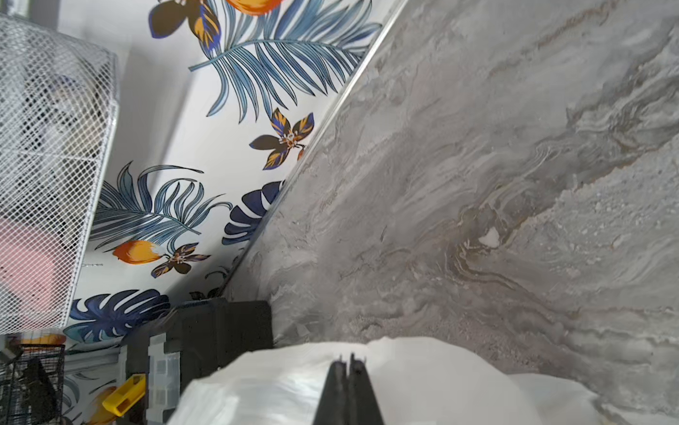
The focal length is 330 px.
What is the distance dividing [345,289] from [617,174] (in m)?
0.351

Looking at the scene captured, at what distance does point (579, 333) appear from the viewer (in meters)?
0.273

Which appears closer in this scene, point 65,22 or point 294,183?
point 65,22

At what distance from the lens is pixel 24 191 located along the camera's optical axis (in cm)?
36.0

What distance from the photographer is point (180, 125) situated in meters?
0.490

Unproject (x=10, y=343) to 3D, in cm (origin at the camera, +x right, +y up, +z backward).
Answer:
(-62.2, -23.1, -65.0)

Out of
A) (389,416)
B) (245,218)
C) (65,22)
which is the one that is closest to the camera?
(389,416)

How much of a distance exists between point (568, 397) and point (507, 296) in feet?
0.279

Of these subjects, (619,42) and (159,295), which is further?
(159,295)

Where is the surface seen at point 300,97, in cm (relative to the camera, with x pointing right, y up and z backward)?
(-6.6, 18.2, -54.0)

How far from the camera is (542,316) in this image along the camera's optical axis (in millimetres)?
294

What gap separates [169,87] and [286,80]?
164 millimetres

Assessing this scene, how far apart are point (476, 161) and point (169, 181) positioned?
0.484 m

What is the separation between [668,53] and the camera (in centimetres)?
23.8

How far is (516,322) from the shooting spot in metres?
0.311

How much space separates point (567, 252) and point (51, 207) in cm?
51.2

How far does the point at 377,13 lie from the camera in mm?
483

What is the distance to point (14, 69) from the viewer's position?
0.328m

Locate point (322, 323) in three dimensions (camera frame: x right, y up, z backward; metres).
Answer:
(-0.027, -0.164, -0.531)

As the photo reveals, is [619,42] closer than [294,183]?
Yes

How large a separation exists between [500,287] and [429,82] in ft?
0.800

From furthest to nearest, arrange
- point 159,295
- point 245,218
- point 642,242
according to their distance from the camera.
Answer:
point 159,295, point 245,218, point 642,242

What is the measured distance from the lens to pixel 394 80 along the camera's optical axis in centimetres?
44.8
